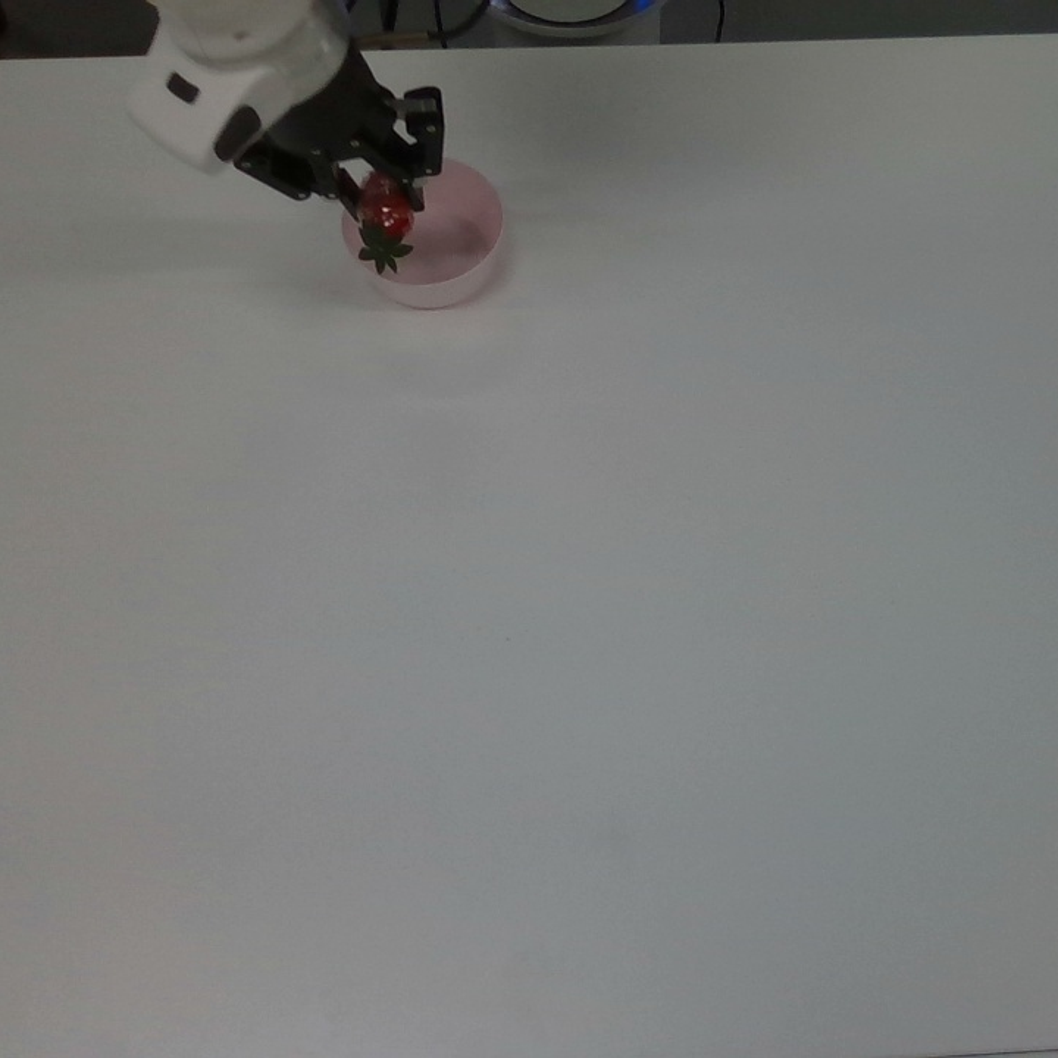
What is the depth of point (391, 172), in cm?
85.5
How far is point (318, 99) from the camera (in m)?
0.74
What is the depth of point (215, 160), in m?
0.71
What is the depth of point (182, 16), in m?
0.66
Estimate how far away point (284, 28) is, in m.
0.68
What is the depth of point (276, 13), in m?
0.67
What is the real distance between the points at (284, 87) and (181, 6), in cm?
7.2
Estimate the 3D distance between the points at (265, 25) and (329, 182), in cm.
19.3
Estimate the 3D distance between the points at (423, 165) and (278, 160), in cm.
9.2
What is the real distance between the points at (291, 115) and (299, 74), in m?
0.04
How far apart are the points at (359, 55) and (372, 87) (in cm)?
2.1
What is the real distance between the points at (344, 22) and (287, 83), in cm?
4.8
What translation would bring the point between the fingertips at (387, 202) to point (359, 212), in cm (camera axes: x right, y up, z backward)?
-1.7, -0.9, 0.8
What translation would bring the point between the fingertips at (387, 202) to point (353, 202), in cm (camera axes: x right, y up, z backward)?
-1.9, -0.5, 1.9
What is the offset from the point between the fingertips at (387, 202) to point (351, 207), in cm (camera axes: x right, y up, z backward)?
-2.0, -0.9, 1.9
